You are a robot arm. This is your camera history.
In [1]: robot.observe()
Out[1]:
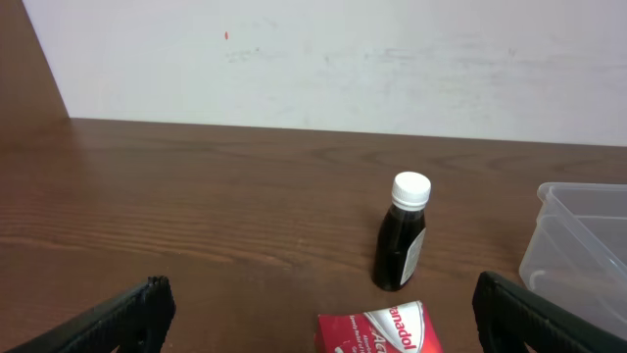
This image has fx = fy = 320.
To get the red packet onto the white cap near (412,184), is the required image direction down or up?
up

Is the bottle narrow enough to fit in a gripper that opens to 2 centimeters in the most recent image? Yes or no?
no

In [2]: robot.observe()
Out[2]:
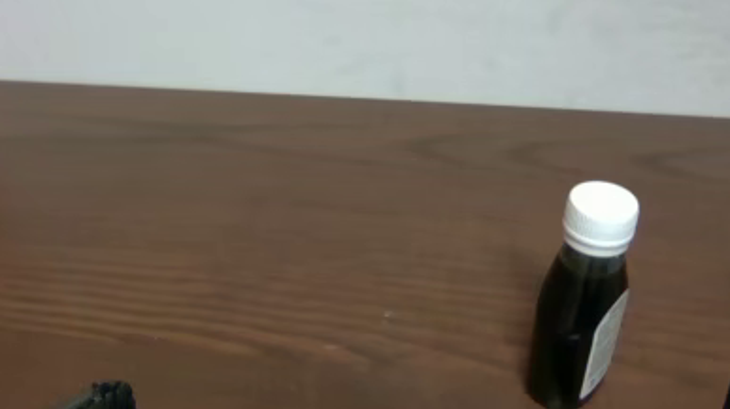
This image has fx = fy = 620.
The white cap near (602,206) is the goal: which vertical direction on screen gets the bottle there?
up

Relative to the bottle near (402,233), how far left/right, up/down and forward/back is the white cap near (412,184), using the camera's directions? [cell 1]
right: 1 centimeter, up: 4 centimeters, back: 1 centimeter

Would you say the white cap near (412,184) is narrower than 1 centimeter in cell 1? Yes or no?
no

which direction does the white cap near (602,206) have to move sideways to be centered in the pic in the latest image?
left

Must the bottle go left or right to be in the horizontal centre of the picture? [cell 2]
left

